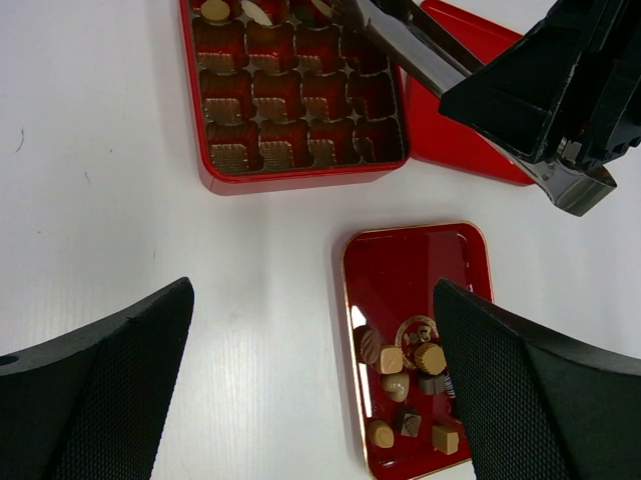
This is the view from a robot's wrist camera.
Between the lid at (453, 145) and the red compartmented box at (296, 99), the one closer to the gripper's fingertips is the red compartmented box.
With the red tray at (395, 265) as the reference, the red compartmented box at (296, 99) lies to the left in the picture.
For the lid at (453, 145) versus the red tray at (395, 265) in the camera frame, the vertical direction is up.
